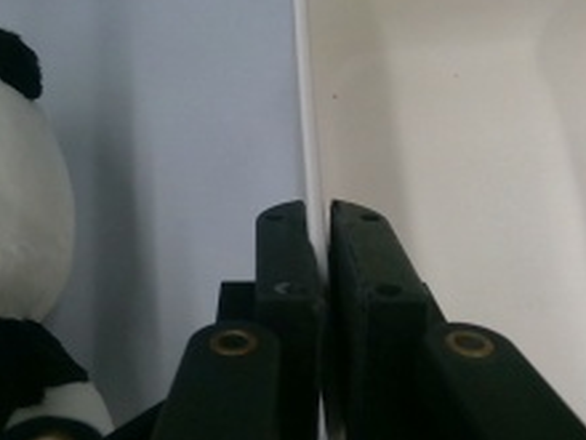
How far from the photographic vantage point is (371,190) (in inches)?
9.25

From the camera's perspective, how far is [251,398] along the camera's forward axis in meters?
0.061

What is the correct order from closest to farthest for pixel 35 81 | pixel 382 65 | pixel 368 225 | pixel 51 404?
pixel 368 225 → pixel 51 404 → pixel 35 81 → pixel 382 65

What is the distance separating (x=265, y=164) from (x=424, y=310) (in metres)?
0.176

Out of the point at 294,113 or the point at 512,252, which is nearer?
the point at 512,252

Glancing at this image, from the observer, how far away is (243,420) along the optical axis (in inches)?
2.28

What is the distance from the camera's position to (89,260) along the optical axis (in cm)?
23.2

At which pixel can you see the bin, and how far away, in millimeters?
[547,153], 240 millimeters

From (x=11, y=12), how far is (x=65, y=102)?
5.5 centimetres

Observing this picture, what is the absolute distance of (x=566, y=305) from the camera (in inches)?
8.89

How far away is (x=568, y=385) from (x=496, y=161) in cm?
8.9

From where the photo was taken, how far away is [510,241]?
0.761 feet

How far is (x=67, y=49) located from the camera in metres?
0.256

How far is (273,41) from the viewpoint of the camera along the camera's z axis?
10.26 inches

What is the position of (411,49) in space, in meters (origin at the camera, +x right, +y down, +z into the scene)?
(0.051, -0.074, 0.252)

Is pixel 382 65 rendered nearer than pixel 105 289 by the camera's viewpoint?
No

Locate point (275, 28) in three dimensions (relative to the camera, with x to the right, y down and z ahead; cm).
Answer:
(-0.8, -8.8, 26.2)
